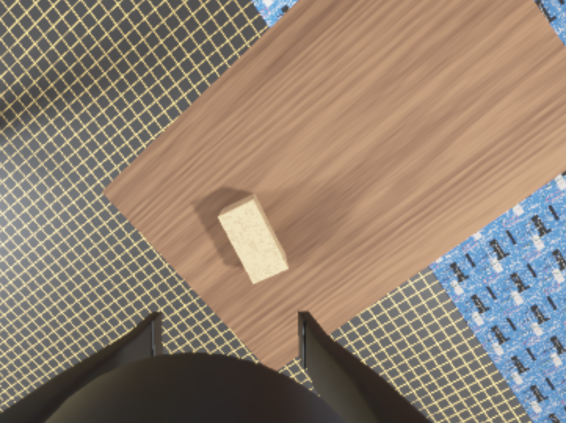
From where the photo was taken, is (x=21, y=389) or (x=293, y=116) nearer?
(x=293, y=116)

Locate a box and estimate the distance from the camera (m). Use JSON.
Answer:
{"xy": [253, 238], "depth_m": 0.360}

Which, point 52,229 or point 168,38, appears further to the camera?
point 52,229

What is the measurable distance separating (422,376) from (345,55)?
0.433 meters

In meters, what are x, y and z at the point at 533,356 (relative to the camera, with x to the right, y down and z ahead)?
(0.994, 0.589, 1.454)

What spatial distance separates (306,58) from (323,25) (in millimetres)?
38

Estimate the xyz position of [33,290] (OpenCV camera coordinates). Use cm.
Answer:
(-36.1, 11.4, 40.4)

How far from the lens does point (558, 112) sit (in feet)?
1.326

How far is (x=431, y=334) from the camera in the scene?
45.5 centimetres

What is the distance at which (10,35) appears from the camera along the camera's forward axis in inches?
13.22

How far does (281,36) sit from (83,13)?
0.769 feet

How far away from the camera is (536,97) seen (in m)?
0.399

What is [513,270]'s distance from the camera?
1367mm

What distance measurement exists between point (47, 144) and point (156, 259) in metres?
0.204

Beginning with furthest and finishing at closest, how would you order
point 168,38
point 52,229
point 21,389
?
point 21,389 → point 52,229 → point 168,38

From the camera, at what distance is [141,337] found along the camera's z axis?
0.389 ft

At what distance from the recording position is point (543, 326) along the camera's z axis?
4.683 ft

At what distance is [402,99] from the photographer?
388mm
